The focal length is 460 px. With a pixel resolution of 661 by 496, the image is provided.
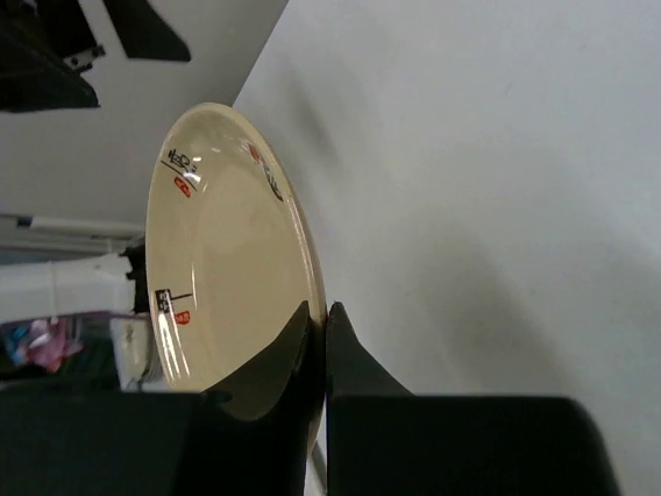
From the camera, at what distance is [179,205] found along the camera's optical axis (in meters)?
0.221

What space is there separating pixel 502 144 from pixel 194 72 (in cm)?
56.5

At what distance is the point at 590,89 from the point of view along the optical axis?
316mm

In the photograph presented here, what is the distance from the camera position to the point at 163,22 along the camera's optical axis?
0.351m

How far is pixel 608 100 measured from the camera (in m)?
0.307

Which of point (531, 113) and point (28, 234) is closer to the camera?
point (531, 113)

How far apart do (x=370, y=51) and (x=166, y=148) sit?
1.158ft

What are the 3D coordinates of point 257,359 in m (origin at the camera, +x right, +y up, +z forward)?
(-0.015, -0.023, 0.095)

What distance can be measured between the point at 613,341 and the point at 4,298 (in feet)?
1.946

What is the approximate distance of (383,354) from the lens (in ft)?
1.467

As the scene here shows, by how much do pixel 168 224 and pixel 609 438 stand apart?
303 mm

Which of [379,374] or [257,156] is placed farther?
[257,156]

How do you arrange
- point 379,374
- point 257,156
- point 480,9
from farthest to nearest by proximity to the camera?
1. point 480,9
2. point 257,156
3. point 379,374

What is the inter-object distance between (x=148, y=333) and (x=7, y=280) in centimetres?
38.2

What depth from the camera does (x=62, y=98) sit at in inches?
12.17

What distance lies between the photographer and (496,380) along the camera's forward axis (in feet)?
1.157

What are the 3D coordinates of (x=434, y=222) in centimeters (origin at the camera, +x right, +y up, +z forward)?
(9.5, 2.3, 41.2)

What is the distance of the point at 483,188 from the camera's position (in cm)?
37.6

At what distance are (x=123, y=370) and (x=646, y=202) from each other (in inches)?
41.52

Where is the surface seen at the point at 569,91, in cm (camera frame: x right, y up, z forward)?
(17.4, 11.4, 32.7)

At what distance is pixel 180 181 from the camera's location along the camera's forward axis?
0.214 m

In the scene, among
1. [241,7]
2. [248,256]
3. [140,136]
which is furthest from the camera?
[140,136]

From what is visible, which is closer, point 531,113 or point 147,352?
point 531,113
